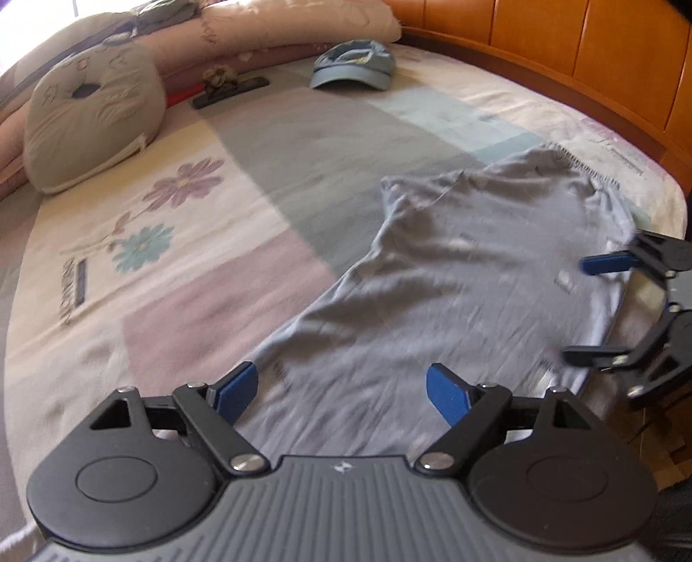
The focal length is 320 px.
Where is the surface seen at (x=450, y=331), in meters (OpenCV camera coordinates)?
(0.071, 0.026, 0.205)

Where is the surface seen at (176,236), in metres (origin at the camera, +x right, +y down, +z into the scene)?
(-0.164, -0.055, 0.284)

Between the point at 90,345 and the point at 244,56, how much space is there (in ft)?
2.438

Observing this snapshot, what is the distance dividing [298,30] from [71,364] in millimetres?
835

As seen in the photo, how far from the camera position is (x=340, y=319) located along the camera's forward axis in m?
0.210

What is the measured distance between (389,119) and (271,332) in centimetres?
36.2

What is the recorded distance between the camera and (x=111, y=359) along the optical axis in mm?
202

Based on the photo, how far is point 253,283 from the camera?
24.2cm

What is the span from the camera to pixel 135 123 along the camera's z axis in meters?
0.399

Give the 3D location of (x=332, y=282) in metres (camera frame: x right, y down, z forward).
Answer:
(-0.007, -0.007, 0.238)

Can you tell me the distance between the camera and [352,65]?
50.3 centimetres

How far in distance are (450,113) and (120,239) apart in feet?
1.612

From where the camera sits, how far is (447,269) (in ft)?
0.774

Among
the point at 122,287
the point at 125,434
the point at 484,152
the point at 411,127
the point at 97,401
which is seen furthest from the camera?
the point at 411,127

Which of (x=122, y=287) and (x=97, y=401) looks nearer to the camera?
(x=97, y=401)

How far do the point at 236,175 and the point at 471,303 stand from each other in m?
0.285

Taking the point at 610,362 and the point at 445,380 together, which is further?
the point at 610,362

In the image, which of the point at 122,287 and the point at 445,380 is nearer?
the point at 445,380

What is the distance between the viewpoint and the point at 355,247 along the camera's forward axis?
0.850 feet

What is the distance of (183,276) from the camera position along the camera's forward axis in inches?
9.88

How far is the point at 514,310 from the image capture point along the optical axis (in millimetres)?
214

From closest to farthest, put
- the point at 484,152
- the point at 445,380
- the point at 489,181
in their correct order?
the point at 445,380 < the point at 489,181 < the point at 484,152

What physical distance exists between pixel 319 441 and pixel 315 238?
164 mm
